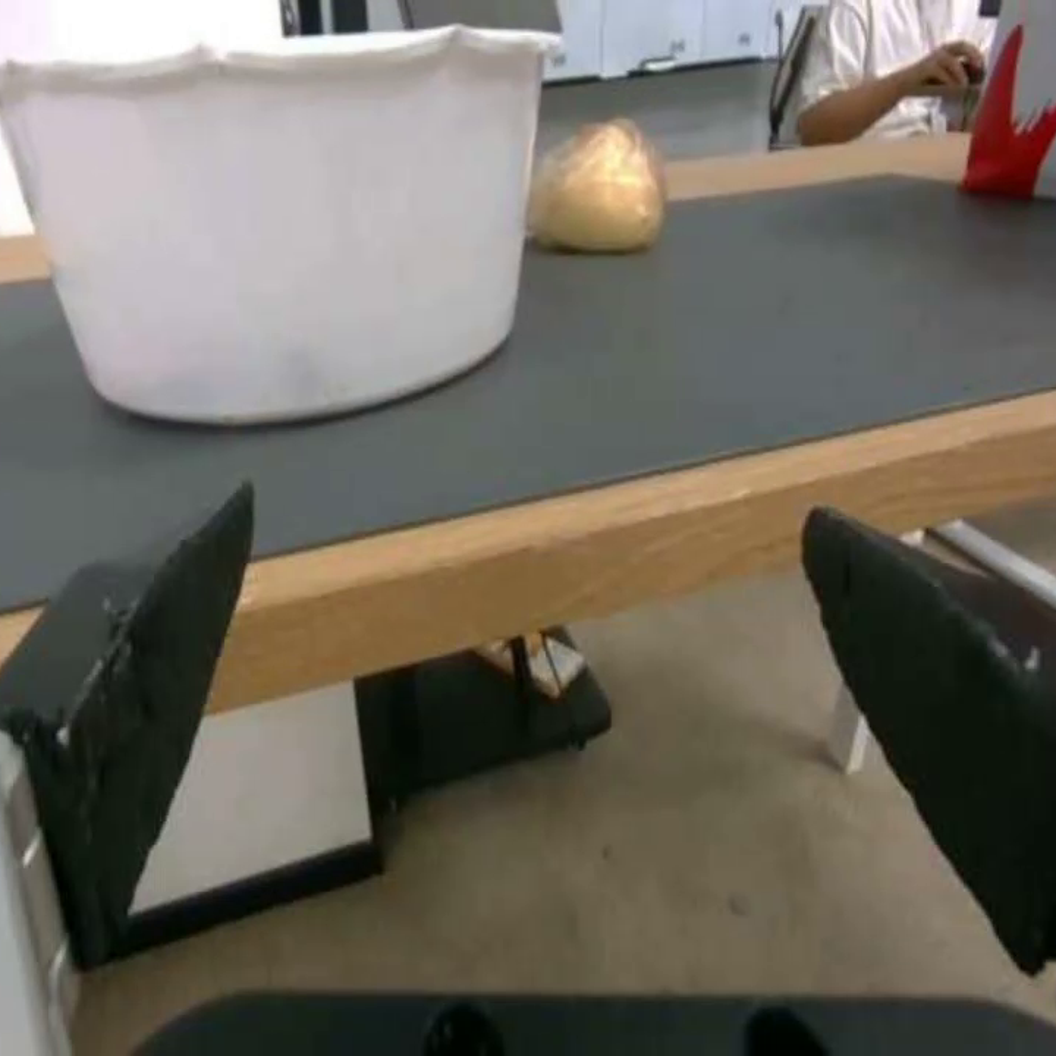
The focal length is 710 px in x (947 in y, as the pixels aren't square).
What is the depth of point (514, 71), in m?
0.267
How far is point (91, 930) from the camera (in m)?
0.084
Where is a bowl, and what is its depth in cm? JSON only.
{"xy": [280, 220], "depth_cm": 23.7}
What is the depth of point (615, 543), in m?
0.229
